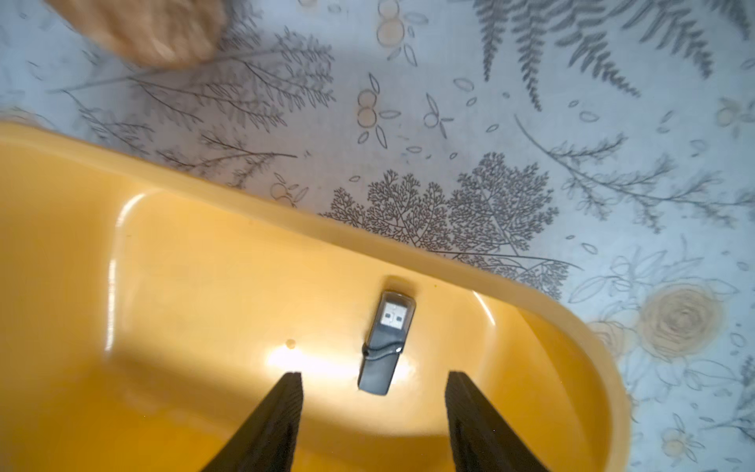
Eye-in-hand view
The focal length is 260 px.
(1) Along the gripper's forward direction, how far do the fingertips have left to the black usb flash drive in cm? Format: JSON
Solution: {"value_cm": 3.6}
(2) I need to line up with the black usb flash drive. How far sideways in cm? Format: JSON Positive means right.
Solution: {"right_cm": 0.3}
